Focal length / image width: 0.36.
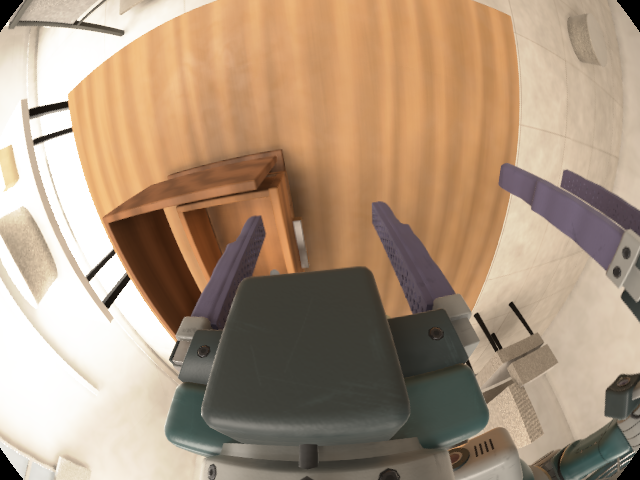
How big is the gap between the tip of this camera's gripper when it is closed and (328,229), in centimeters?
17.7

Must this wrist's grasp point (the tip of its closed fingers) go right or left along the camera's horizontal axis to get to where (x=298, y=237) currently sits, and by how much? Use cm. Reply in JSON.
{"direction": "left", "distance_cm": 2.4}

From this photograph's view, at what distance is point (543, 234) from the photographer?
1.29m

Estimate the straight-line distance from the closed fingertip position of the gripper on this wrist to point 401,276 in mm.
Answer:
82

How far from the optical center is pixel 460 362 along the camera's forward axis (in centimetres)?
4.6

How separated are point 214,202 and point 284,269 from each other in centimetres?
16.2

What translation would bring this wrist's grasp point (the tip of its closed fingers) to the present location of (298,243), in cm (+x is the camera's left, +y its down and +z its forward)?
(2.4, 2.0, 10.9)

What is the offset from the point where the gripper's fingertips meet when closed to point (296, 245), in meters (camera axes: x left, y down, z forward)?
(0.028, 0.023, 0.125)

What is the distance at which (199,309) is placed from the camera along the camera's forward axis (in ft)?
0.28

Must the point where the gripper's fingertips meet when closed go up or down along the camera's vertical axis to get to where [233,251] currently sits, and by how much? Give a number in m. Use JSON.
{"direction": "down", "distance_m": 0.022}

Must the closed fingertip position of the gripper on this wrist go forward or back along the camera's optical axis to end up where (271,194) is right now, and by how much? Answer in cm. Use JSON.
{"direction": "forward", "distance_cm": 4.1}

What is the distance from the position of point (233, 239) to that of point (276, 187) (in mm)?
145

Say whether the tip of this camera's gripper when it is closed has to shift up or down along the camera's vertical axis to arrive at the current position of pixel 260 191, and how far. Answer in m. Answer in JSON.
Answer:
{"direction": "up", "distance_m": 0.031}

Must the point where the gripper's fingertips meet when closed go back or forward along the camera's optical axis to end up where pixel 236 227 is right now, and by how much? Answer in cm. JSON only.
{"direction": "forward", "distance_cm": 13.7}

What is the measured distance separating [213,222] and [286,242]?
134 mm

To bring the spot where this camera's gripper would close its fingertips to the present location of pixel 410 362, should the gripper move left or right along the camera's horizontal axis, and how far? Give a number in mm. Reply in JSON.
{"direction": "right", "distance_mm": 25}

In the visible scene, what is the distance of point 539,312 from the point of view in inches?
75.12

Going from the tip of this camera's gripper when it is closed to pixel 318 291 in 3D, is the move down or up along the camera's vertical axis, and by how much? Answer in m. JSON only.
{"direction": "down", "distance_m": 0.026}

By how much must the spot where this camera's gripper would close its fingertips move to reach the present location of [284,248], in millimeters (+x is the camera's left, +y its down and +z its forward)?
(35, 25, 72)

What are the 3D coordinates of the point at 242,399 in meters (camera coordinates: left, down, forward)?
(0.011, 0.023, 0.026)
